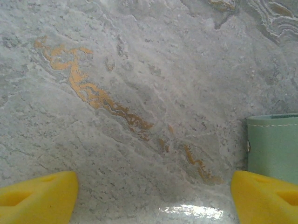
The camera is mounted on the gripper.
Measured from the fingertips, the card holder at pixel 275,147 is 6.5 cm away.
